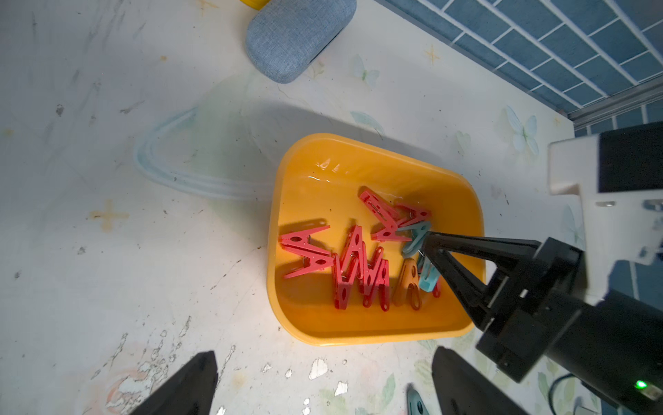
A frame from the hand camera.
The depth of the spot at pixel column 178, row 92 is 21.9 centimetres.
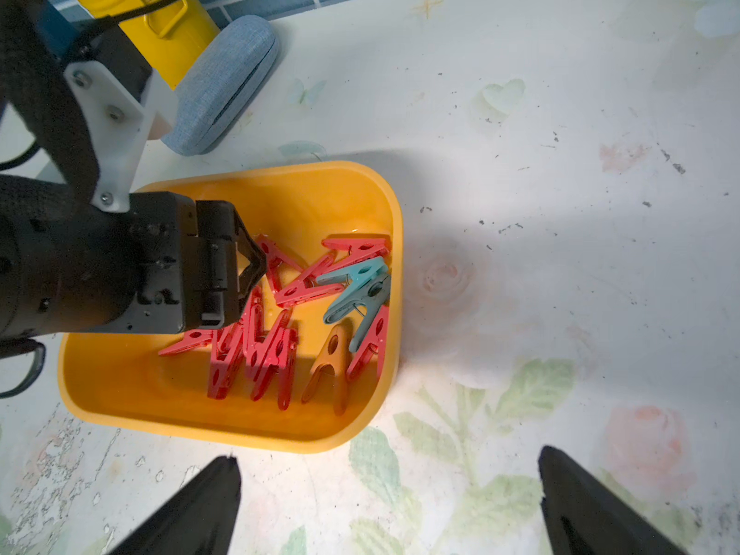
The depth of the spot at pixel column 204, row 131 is 33.1 centimetres.
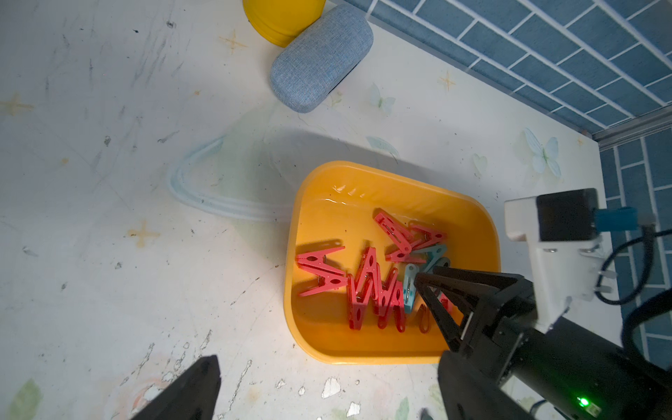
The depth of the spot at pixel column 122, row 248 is 20.5 centimetres.
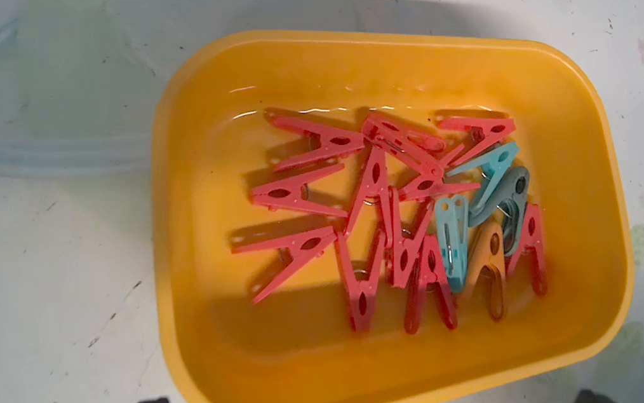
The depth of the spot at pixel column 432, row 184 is 26.4 centimetres.
